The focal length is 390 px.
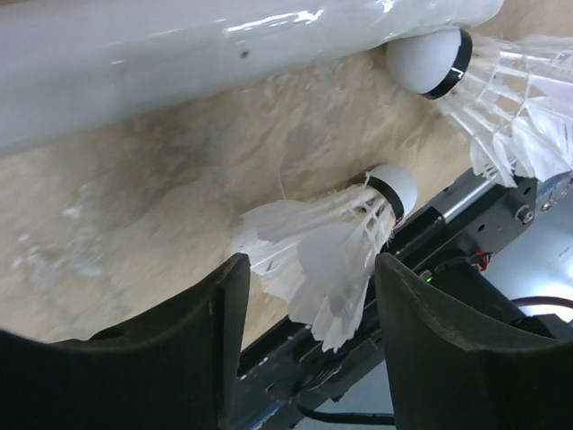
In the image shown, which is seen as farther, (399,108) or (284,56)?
(399,108)

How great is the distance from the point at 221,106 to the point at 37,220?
0.068 meters

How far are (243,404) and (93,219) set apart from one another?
178 mm

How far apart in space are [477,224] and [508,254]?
95 mm

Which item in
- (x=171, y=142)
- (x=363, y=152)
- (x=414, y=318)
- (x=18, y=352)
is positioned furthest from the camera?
(x=363, y=152)

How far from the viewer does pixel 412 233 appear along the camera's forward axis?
24.0 centimetres

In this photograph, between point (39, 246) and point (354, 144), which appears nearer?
point (39, 246)

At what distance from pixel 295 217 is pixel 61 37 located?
10.4 cm

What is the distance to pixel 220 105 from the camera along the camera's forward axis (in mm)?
131

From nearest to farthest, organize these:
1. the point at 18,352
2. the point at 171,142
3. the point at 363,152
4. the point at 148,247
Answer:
the point at 18,352, the point at 171,142, the point at 148,247, the point at 363,152

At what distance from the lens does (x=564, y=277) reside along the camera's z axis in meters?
0.444

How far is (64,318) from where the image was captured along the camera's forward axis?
0.155 meters

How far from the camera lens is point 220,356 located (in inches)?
4.05

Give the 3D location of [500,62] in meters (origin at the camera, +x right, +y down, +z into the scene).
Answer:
(0.077, -0.055, 0.134)

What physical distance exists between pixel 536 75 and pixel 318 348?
0.198 meters

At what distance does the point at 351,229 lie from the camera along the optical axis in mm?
159

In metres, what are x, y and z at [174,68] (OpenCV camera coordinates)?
(-0.024, -0.031, 0.085)

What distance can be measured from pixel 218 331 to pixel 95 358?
0.055m

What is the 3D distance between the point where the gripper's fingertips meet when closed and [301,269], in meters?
0.014

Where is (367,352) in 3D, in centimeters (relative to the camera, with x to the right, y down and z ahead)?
(6.4, 10.7, 29.7)

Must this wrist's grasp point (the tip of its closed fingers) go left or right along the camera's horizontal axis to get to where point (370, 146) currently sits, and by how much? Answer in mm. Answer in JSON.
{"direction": "right", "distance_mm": 28}

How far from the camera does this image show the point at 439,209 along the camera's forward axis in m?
0.237

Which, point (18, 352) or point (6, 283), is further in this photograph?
point (6, 283)

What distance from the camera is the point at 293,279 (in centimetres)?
16.8

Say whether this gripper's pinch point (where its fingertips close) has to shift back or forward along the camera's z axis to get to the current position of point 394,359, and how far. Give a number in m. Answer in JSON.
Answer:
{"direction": "back", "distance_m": 0.037}

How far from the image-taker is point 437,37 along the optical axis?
4.90 inches

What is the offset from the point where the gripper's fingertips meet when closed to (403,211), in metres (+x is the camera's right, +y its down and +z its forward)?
(0.043, -0.019, 0.025)
